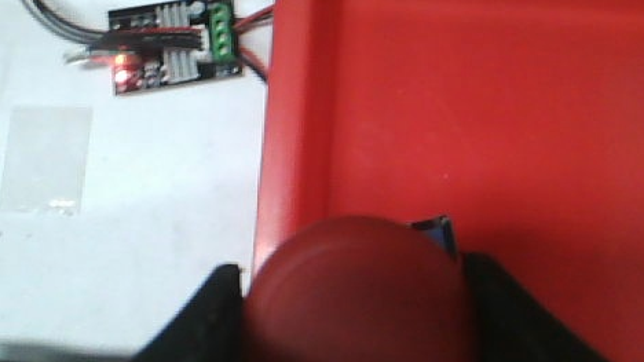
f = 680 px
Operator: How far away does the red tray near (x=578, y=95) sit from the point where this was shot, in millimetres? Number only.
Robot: 262
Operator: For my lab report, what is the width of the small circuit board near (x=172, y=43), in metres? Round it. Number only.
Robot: 0.05
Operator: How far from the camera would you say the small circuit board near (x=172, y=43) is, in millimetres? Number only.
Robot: 260
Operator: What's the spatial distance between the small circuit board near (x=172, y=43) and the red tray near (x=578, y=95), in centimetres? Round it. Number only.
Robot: 16
